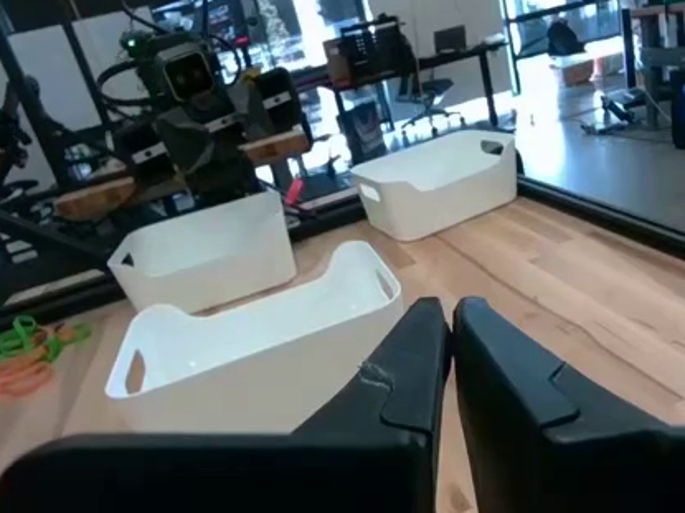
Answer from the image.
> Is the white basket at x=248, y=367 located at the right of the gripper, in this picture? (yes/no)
No.
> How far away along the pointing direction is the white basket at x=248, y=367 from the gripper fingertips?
The white basket at x=248, y=367 is 18.5 cm ahead.
